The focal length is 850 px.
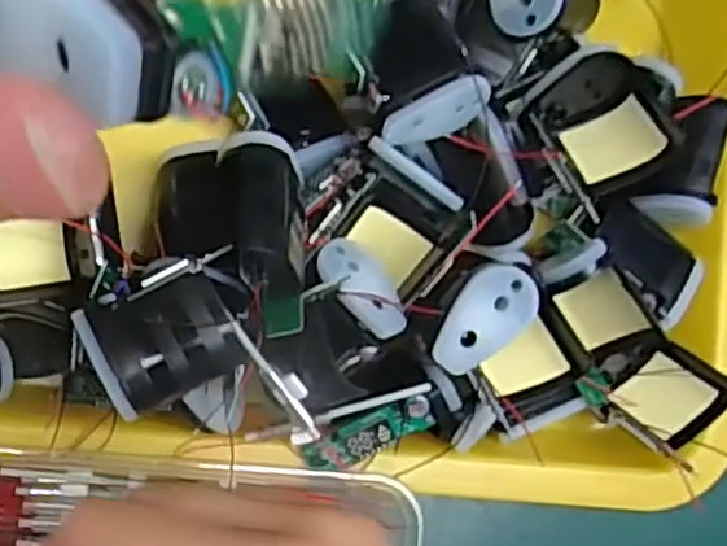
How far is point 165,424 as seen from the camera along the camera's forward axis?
265mm

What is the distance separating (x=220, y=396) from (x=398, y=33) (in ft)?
0.424

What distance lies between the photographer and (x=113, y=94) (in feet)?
0.300

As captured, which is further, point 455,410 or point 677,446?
point 677,446

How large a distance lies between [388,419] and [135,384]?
3.37 inches

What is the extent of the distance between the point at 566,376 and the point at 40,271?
0.564 feet

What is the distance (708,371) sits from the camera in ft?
1.076

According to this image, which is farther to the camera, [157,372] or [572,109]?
[572,109]

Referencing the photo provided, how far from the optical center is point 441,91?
0.282 metres

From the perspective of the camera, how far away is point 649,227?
33.1 cm

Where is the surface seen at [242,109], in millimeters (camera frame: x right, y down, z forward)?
(-42, -56, 296)

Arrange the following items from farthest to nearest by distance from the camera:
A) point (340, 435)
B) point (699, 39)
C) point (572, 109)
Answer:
point (699, 39) > point (572, 109) > point (340, 435)

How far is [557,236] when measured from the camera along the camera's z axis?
1.041 ft

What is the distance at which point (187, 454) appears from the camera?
266 mm

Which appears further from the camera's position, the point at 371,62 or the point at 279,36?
the point at 371,62

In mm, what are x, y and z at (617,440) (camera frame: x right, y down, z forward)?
(86, 60, 324)

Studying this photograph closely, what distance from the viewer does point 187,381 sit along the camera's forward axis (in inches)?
9.40

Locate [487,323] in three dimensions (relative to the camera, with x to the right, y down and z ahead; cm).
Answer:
(3.5, 1.6, 27.1)

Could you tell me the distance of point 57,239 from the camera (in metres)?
0.268

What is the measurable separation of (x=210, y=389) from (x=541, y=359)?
10.8cm

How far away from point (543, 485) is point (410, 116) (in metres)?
0.133

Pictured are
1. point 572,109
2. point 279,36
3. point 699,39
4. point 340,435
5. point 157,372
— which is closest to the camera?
point 279,36
